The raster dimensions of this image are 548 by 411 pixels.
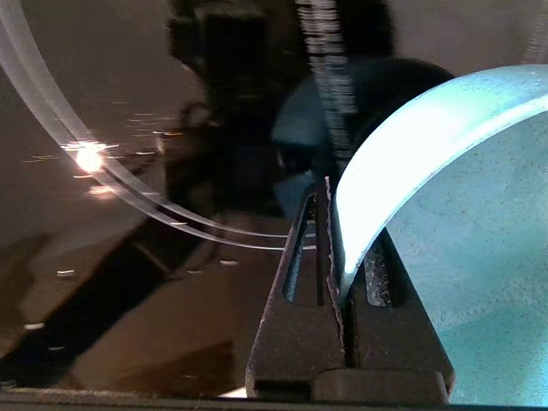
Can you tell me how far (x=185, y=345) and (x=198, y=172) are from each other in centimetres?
8.8

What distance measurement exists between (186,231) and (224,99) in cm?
6.0

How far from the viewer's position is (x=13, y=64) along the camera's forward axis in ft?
0.439

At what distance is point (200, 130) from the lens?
0.156 metres

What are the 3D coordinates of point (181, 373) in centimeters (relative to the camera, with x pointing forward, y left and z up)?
(19.1, 4.7, -8.6)

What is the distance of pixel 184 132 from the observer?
0.508ft

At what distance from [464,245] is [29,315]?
0.194m

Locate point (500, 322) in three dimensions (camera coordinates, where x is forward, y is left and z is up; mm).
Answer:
(168, -107, -55)

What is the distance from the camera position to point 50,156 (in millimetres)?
142

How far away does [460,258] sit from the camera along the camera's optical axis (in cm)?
16.7

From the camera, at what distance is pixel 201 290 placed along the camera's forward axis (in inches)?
7.04

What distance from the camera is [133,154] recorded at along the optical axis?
152 millimetres

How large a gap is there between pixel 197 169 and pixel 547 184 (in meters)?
0.149

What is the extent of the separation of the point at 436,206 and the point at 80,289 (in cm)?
15.8

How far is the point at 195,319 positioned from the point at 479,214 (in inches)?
5.54

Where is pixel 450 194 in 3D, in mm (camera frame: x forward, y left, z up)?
(153, -74, 5)

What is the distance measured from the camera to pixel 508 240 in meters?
0.164

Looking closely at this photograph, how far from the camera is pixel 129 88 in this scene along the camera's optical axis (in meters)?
0.142
